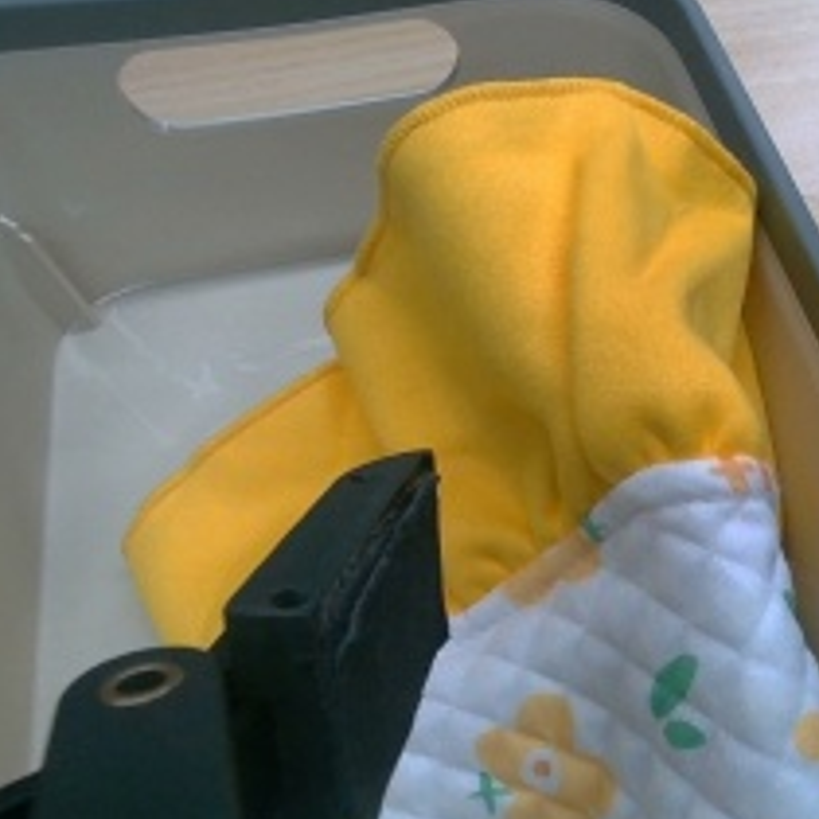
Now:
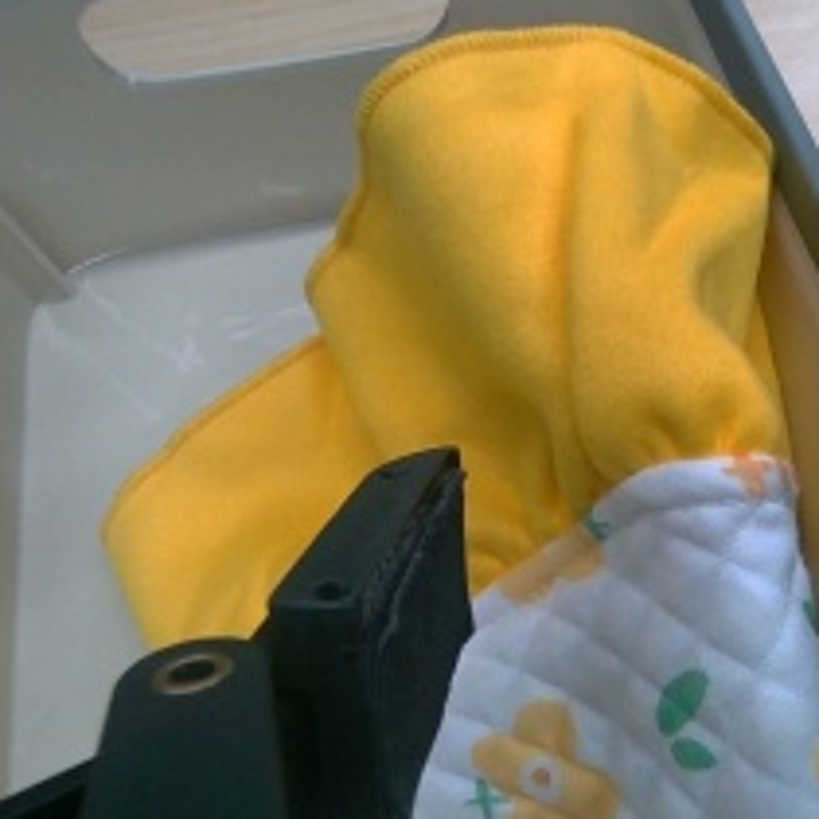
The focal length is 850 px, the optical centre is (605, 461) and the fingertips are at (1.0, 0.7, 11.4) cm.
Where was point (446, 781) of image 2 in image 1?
[450, 776]
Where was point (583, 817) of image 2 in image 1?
[580, 806]
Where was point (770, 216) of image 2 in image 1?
[754, 249]
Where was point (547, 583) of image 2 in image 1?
[548, 584]
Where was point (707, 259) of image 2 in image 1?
[696, 284]
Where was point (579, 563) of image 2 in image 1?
[578, 565]
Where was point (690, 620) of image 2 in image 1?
[681, 609]
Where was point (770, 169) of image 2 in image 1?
[754, 207]
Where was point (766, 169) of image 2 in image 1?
[750, 207]
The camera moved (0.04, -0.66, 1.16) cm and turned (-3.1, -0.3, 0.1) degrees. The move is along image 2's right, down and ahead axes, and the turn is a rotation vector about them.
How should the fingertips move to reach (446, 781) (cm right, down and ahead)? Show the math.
Match in image 1: (450, 776)
Lens distortion: small
Without the rotation = (450, 776) rotated by (3.1, 0.3, -0.1) degrees = (458, 725)
Parallax in y = 725 - 781 = -56 px
Pixels from centre = 725 - 461 = 264 px
Depth = (focal length × move down - pixels from centre × move ahead) / parallax = (850 × (-0.66) - 264 × 1.16) / (-56) = (-561 - 306.24) / (-56) = -867.24 / (-56) = 15.5 cm
Right of the camera = (x - centre x) × depth / focal length = (446 - 605) × 15.5 / 850 = -2.9 cm
Down from the camera = (y - centre y) × depth / focal length = (781 - 461) × 15.5 / 850 = 5.8 cm
From the fingertips = (right, down, depth) - fingertips = (-2.9, 5.8, 15.5) - (1.0, 0.7, 11.4) = (-3.9, 5.1, 4.1) cm
If I closed now, would that point be between the fingertips? no
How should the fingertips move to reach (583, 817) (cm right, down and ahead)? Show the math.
Match in image 1: (580, 806)
Lens distortion: small
Without the rotation = (580, 806) rotated by (3.1, 0.3, -0.1) degrees = (585, 754)
Parallax in y = 754 - 817 = -63 px
Pixels from centre = 754 - 461 = 293 px
Depth = (focal length × move down - pixels from centre × move ahead) / parallax = (850 × (-0.66) - 293 × 1.16) / (-63) = (-561 - 339.88) / (-63) = -900.88 / (-63) = 14.3 cm
Right of the camera = (x - centre x) × depth / focal length = (583 - 605) × 14.3 / 850 = -0.4 cm
Down from the camera = (y - centre y) × depth / focal length = (817 - 461) × 14.3 / 850 = 6.0 cm
From the fingertips = (right, down, depth) - fingertips = (-0.4, 6.0, 14.3) - (1.0, 0.7, 11.4) = (-1.4, 5.3, 2.9) cm
If I closed now, would that point be between the fingertips? no
